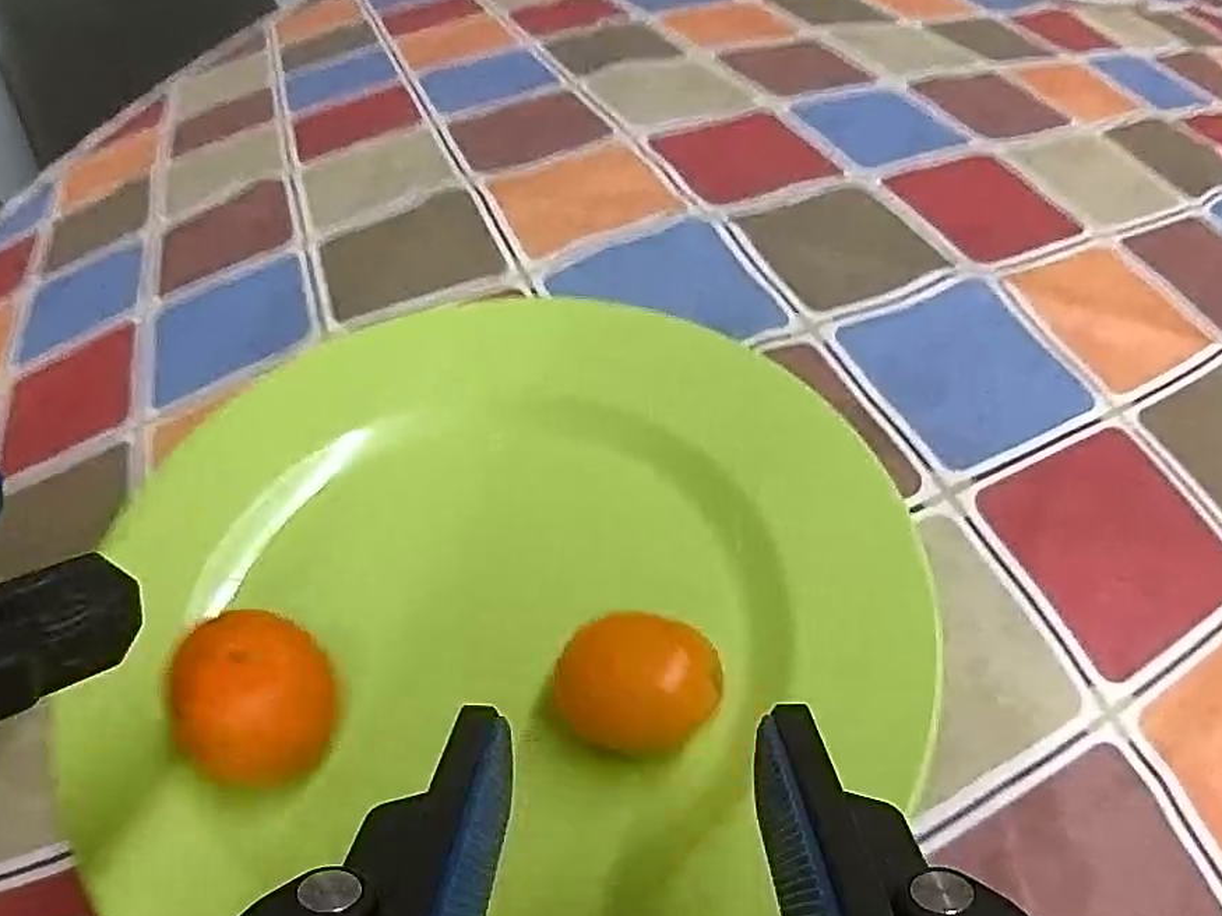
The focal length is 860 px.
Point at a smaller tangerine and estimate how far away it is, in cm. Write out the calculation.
Position in the image: (636, 684)
Endpoints: (556, 662), (718, 708)
Size in the image = √((718 - 556)² + (708 - 662)²) = 168 px
Actual size ≈ 3.5 cm
Distance = focal length · actual size / size in the image = 860 · 3.5 / 168 = 17.9 cm
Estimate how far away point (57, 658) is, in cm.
10.5
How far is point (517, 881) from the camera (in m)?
0.167
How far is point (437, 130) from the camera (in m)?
0.390
